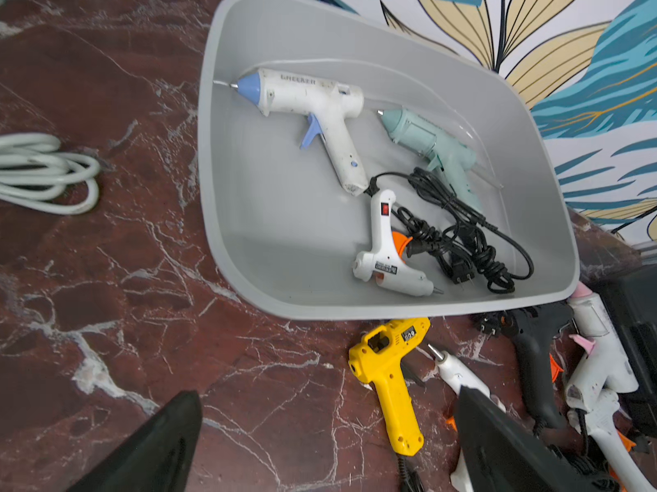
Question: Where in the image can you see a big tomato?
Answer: I can't tell, because I don't see any big tomato.

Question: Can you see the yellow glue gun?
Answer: yes

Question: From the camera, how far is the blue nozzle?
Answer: The depth is 311 millimetres.

